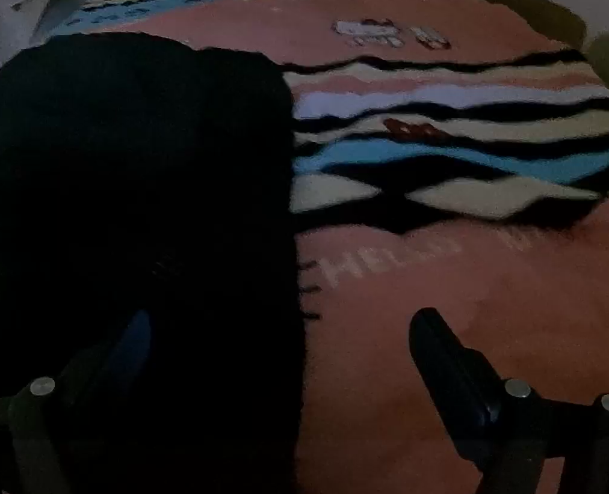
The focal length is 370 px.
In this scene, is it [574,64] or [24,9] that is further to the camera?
[24,9]

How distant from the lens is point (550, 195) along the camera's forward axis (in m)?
0.262

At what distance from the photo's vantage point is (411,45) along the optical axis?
23.90 inches

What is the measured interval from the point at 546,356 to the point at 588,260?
0.353 ft

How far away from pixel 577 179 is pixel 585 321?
0.212 metres

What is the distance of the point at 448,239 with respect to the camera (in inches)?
10.44

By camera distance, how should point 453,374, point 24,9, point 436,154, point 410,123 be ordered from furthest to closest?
point 24,9 → point 410,123 → point 436,154 → point 453,374

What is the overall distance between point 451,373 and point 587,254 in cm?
24.7

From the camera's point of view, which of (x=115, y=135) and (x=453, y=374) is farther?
(x=115, y=135)

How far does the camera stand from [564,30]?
57.1 cm

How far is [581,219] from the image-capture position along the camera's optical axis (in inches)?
9.70

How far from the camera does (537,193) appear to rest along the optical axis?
0.874ft

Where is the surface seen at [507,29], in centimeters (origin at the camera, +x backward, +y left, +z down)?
(-63.0, -46.9, -47.0)

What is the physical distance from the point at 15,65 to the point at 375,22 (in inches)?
28.31

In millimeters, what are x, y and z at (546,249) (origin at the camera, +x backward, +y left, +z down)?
(-254, -196, 7)

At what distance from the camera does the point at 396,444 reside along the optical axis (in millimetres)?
164

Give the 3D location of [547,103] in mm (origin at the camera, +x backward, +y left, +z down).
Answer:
(-423, -360, -197)

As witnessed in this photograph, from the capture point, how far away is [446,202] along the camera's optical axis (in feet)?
0.928

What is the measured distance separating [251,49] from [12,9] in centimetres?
133.4

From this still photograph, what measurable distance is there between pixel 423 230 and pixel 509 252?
7.2cm

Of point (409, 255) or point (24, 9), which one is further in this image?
point (24, 9)

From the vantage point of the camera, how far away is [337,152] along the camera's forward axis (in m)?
0.326

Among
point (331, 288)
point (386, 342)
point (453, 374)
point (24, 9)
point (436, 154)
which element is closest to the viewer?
point (453, 374)
